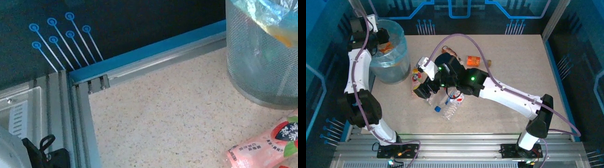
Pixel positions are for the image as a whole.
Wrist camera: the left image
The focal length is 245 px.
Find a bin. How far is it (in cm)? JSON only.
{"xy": [282, 65], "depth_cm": 36.5}
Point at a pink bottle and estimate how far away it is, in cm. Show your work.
Location: (282, 143)
Endpoints: (276, 124), (293, 153)
Size in the image = sqrt((293 - 276)^2 + (153 - 124)^2) = 34 px
True size ≈ 4.9 cm
Distance = focal length * true size / size in the image = 245 * 4.9 / 34 = 35.3 cm
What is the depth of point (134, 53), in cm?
61.5
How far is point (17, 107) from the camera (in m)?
0.53
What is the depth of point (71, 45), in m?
0.55
